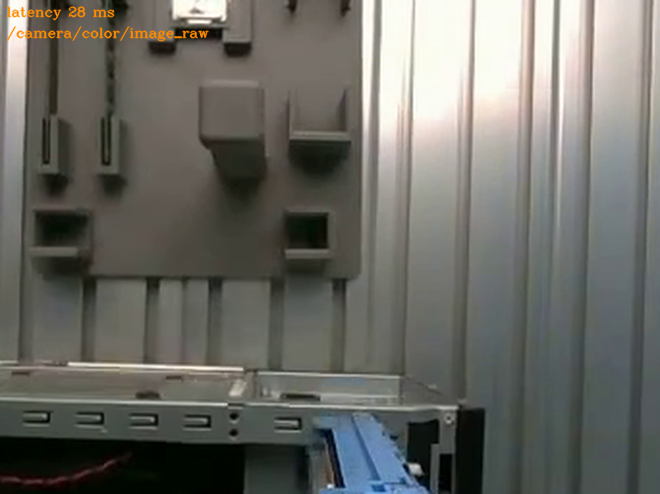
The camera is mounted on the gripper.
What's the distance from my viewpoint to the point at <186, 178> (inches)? around 19.1 inches
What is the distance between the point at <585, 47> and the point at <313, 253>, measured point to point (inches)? around 9.2 inches
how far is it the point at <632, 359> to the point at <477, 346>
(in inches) around 4.1 inches
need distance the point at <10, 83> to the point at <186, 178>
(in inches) around 5.0 inches
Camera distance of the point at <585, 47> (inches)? around 20.4 inches
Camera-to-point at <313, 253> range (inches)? around 17.7 inches
